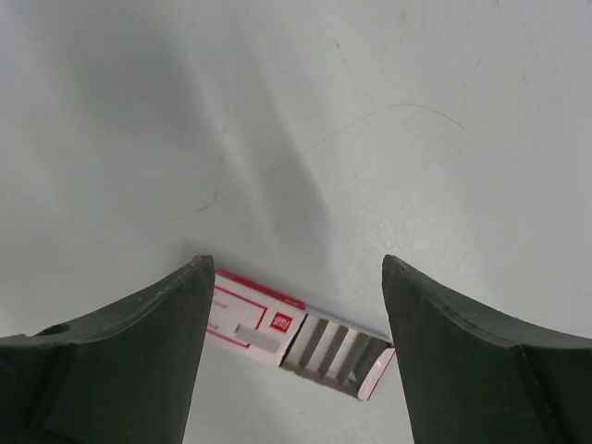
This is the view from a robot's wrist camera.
Input: How far would the fingers have to move in a straight line to touch the partly open pink-and-white box at pixel column 296, row 338?
A) 4.5 centimeters
B) 8.2 centimeters
Output: B
